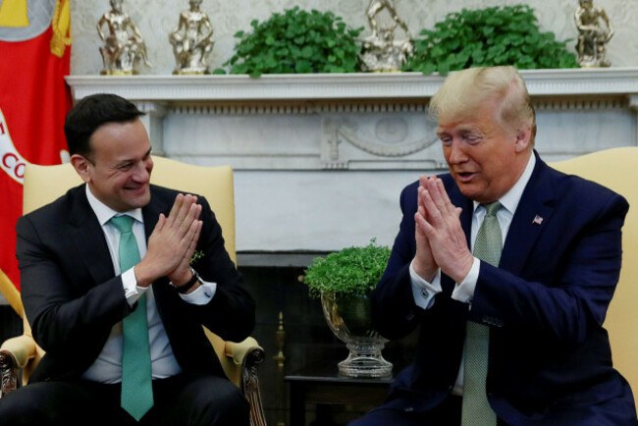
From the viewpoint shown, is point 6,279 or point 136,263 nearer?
point 136,263

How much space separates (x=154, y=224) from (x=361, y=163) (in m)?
1.91

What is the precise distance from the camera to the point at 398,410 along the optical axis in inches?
92.2

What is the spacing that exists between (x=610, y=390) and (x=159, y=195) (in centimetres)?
140

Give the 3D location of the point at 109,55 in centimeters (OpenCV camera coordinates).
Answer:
(-102, -77, 442)

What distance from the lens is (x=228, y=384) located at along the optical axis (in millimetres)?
2516

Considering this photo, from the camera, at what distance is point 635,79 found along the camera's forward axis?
408cm

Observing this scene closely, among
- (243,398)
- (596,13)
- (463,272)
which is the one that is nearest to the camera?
(463,272)

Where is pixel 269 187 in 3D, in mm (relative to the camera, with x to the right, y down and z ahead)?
(-246, -124, 4516)

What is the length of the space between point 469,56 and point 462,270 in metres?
2.25

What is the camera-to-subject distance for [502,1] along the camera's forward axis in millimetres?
4301

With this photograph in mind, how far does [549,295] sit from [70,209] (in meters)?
1.41

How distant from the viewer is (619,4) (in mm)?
4270

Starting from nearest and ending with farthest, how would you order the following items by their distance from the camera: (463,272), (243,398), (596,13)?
1. (463,272)
2. (243,398)
3. (596,13)

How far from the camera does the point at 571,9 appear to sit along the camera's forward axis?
14.1 feet

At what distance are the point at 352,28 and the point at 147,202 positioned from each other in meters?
2.08

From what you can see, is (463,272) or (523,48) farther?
(523,48)

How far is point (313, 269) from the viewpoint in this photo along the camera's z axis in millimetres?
3131

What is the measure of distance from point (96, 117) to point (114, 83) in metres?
1.93

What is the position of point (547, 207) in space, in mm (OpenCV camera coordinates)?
(558, -13, 2223)

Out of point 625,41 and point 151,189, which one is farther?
point 625,41

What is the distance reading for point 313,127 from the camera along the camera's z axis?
4496mm

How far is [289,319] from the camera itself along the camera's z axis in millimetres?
4398
